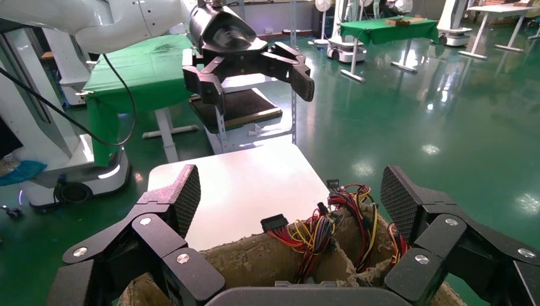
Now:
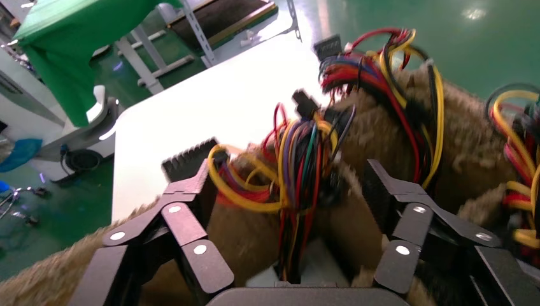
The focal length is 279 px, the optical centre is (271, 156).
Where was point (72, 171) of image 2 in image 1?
[57, 200]
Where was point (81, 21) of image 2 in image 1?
[140, 91]
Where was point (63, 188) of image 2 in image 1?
[39, 214]
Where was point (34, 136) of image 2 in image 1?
[40, 160]
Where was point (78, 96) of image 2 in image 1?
[107, 140]
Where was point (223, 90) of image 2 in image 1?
[240, 171]
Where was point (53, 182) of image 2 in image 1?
[32, 206]
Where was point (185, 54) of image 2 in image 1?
[193, 123]
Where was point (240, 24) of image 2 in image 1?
[250, 117]
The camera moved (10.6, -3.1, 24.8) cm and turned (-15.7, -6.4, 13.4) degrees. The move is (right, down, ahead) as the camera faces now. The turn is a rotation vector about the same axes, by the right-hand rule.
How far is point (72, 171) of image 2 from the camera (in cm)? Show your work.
In image 1: (57, 200)
Lens distortion: small
Corrected for the turn = (57, 200) rotated by (15.7, 6.4, -13.4) degrees = (113, 164)
Disparity in x = 113 − 72 = 41 px
Pixels from centre = 113 − 271 = -158 px
Depth = (focal length × move right − pixels from centre × move ahead) / disparity = (279 × 10.6 − (-158) × 24.8) / 41 = (2957.4 − (-3918.4)) / 41 = 6875.8 / 41 = 167.7 cm
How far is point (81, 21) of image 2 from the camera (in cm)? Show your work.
In image 1: (140, 91)
Lens distortion: small
Corrected for the turn = (140, 91) rotated by (15.7, 6.4, -13.4) degrees = (146, 41)
Disparity in x = 146 − 81 = 65 px
Pixels from centre = 146 − 271 = -125 px
Depth = (focal length × move right − pixels from centre × move ahead) / disparity = (279 × 10.6 − (-125) × 24.8) / 65 = (2957.4 − (-3100)) / 65 = 6057.4 / 65 = 93.2 cm
